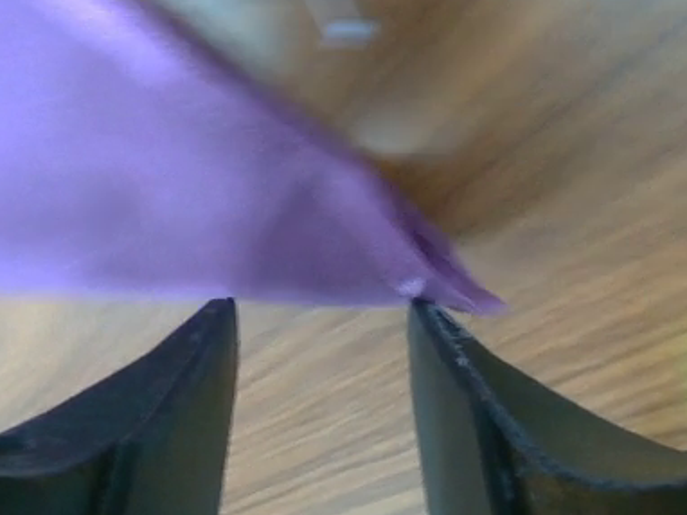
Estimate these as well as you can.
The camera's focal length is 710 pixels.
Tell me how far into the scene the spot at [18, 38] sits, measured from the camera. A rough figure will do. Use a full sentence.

Relative to the camera, the spot at [18, 38] sits at a depth of 13 centimeters.

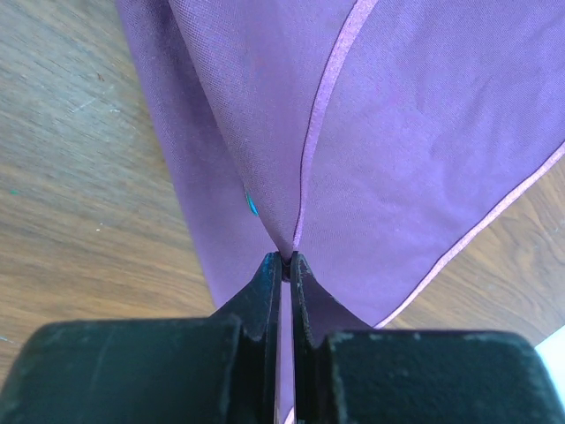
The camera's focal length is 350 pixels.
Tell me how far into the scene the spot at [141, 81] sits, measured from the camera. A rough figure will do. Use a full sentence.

Relative to the camera, the spot at [141, 81] sits at a depth of 13 centimeters.

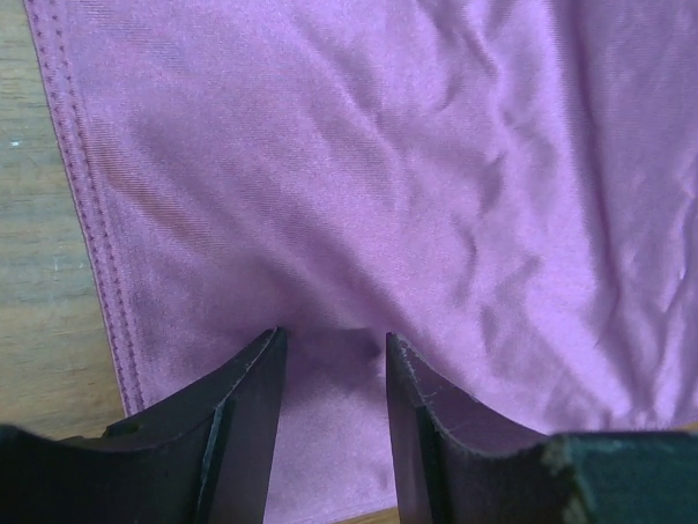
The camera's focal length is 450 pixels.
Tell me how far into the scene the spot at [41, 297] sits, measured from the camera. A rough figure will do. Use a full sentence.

Relative to the camera, the spot at [41, 297] sits at a depth of 13 centimeters.

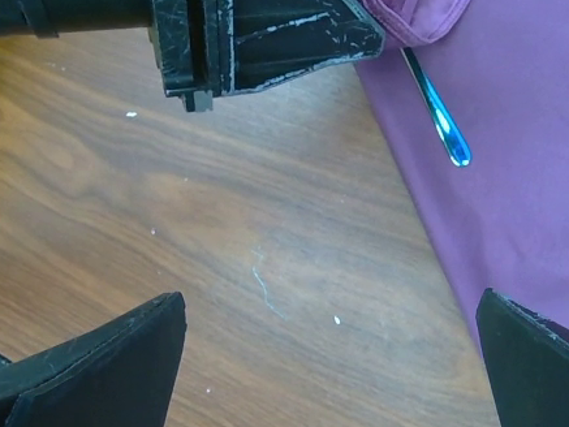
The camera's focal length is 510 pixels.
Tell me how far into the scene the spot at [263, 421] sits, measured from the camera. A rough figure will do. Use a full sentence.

Relative to the camera, the spot at [263, 421] sits at a depth of 35 centimeters.

